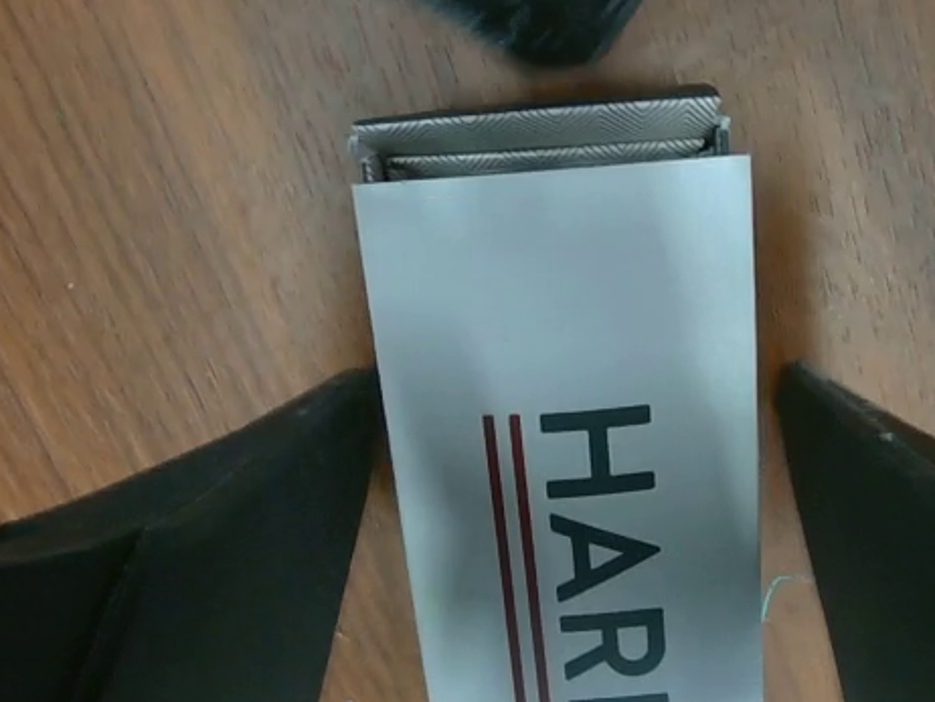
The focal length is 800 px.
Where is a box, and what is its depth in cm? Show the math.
Position in the image: (557, 251)
Endpoints: (392, 438), (756, 424)
Size in pixels = √((756 - 392)² + (438 - 424)²) = 364 px
True size ≈ 5.3 cm
Depth = focal length · true size / size in pixels = 800 · 5.3 / 364 = 11.6 cm
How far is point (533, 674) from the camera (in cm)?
12.3
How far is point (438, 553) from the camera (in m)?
0.120
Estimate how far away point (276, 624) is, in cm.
9.9
